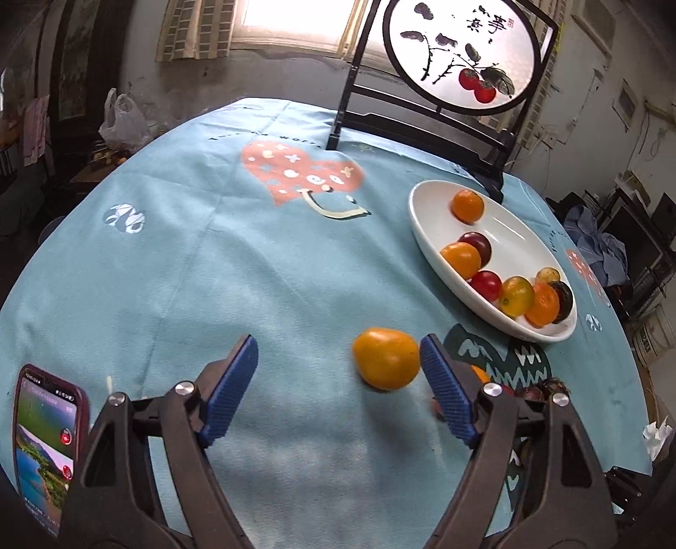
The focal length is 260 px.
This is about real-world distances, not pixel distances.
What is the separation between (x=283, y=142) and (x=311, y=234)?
197 millimetres

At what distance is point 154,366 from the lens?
0.383 feet

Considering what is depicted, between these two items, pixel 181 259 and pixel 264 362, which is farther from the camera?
pixel 181 259

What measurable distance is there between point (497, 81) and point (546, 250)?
31.6 cm

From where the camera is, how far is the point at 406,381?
136 millimetres

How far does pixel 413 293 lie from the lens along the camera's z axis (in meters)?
0.21

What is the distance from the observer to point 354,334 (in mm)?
171

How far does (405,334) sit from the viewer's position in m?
0.14

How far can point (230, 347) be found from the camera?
141mm

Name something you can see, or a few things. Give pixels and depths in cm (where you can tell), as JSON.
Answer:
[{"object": "orange fruit", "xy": [387, 358], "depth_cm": 13.4}, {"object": "round painted panel", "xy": [461, 55]}, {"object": "phone", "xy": [44, 448]}, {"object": "white oval plate", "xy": [427, 237]}]

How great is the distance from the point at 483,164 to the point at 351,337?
493mm

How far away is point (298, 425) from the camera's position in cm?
12.2

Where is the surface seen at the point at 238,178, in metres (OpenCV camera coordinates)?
(-0.106, -0.096, 0.251)

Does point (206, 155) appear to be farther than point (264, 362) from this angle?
Yes

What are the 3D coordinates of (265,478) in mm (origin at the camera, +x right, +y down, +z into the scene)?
(-37, 107, 96)

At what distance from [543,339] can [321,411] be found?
0.613 feet

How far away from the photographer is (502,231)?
1.083 feet

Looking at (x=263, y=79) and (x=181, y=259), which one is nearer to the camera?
(x=181, y=259)
